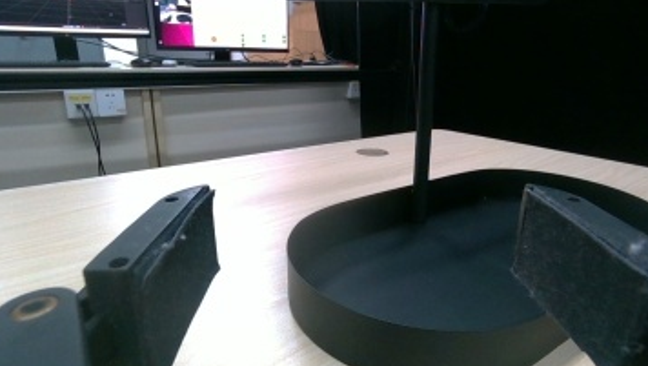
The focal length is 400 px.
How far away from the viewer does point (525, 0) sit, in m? 0.304m or so.
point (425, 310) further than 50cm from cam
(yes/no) No
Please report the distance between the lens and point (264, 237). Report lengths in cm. Estimated at 31.9cm.
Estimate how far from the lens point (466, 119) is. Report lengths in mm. Its depth is about 1298mm.
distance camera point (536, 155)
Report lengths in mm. Maybe 588mm.
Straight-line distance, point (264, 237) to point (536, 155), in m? Roughly 0.461m in a straight line.
